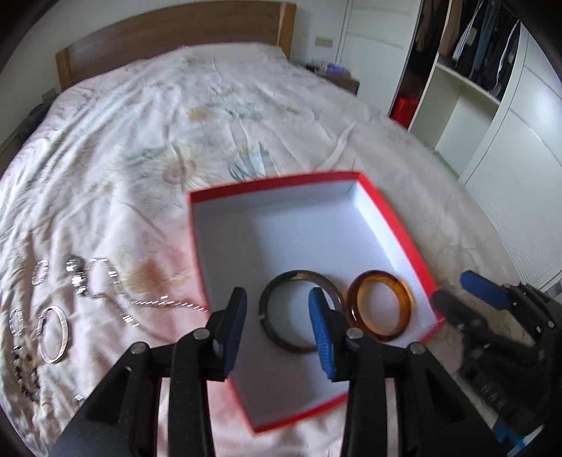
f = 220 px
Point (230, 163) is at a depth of 27.8 centimetres.
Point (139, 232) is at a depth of 20.0 centimetres.
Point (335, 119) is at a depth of 40.7 centimetres.
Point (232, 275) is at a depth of 18.8 centimetres.
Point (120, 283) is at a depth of 17.1 centimetres.
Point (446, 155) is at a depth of 127.5 centimetres.
